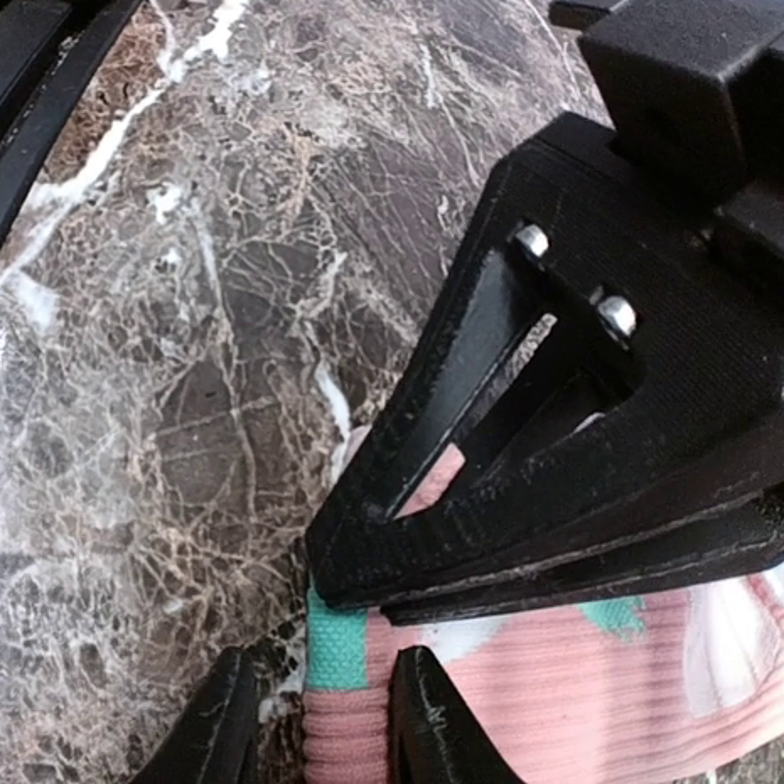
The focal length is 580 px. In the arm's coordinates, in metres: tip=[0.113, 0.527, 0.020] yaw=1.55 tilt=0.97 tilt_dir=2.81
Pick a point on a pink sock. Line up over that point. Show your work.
Pink sock: pixel (661, 687)
Going straight down, the gripper lands at: (321, 673)
Error right in the image ~ 0.090 m
Error up in the image ~ -0.014 m
Image right, in the arm's axes = (cos(yaw), sin(yaw)) = (cos(1.55), sin(1.55)) = (0.021, 1.000)
Image up, in the arm's axes = (-sin(yaw), cos(yaw)) = (-1.000, 0.021)
Move = error right * image right + error up * image up = 0.090 * (0.021, 1.000) + (-0.014) * (-1.000, 0.021) = (0.016, 0.090) m
Goal = tip + move = (0.113, 0.527) + (0.016, 0.090) = (0.129, 0.617) m
Length of the move = sqrt(0.016**2 + 0.090**2) = 0.091 m
Lined up to begin with (within 0.02 m)? 0.091 >= 0.02, so no
